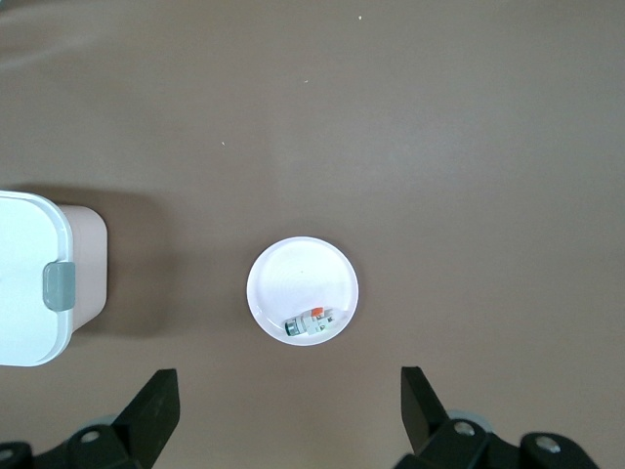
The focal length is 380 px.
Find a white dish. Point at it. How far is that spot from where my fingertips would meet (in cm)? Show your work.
Where the fingertips would meet: at (289, 373), depth ≈ 16.4 cm
White dish: at (303, 274), depth ≈ 63.3 cm
Forward = object depth - fingertip depth = 63.3 - 16.4 = 46.9 cm
Right of the fingertips ≈ -0.9 cm
Down from the fingertips ≈ 0.4 cm
Total distance = √(forward² + right² + down²) = √(46.9² + (-0.9)² + 0.4²) = 46.9 cm
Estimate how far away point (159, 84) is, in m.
0.614
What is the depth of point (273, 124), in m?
0.614
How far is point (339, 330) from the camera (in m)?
0.629
